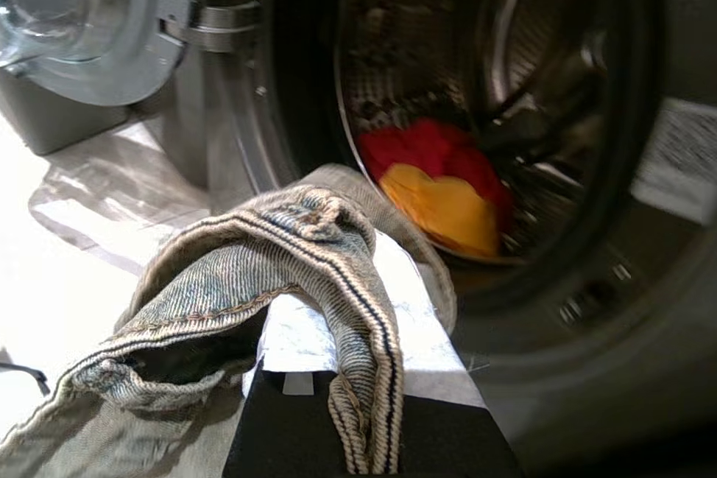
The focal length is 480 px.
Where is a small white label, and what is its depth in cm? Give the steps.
Position in the image: (701, 135)
Edges: (674, 213), (712, 106)
Size in pixels = sqrt((712 - 674)**2 + (213 - 106)**2) = 114 px
Physical size ~ 5.9 cm
Depth = focal length * physical size / size in pixels = 480 * 5.9 / 114 = 24.8 cm
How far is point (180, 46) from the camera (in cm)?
56.5
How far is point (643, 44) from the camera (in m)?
0.250
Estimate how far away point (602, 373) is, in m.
0.310
